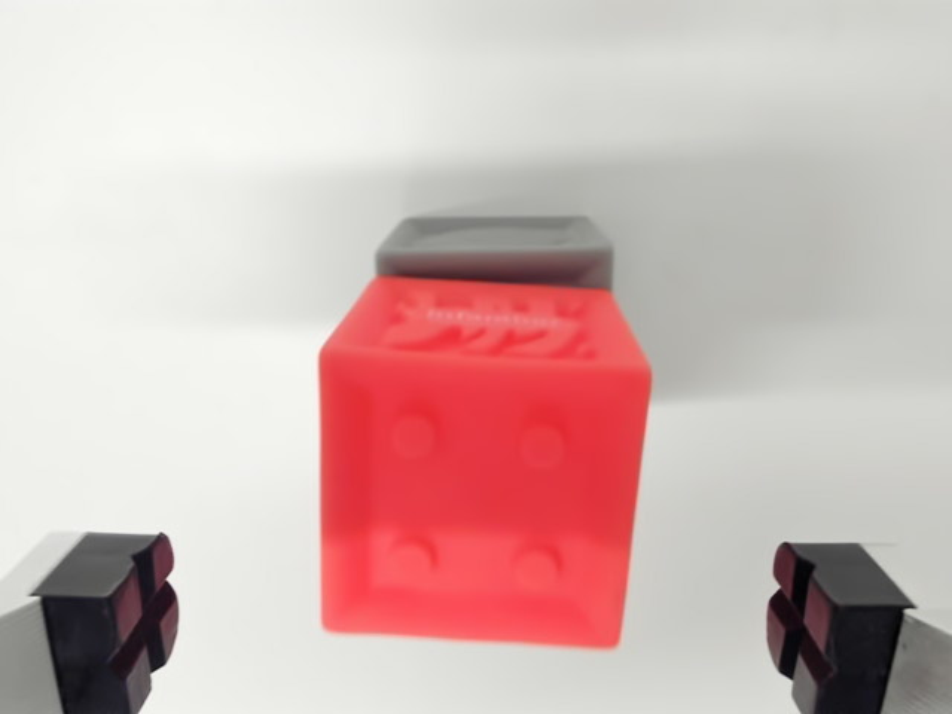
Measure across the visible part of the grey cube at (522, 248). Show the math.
Real size ≈ 5.5 cm
Opposite edges: (385, 240), (612, 254)
Size in the image = √((612 - 385)² + (254 - 240)²) = 227 px
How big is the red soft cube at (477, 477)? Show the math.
Real size ≈ 7.3 cm
Opposite edges: (468, 637), (490, 283)
Size in the image = √((490 - 468)² + (637 - 283)²) = 355 px
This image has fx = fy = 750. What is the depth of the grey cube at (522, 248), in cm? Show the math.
Depth = focal length · real size / size in the image = 750 · 5.5 / 227 = 18.2 cm
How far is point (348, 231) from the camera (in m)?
0.22
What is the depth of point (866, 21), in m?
0.20
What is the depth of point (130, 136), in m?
0.21
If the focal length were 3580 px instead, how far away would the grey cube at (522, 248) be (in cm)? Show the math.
Depth = focal length · real size / size in the image = 3580 · 5.5 / 227 = 86.7 cm
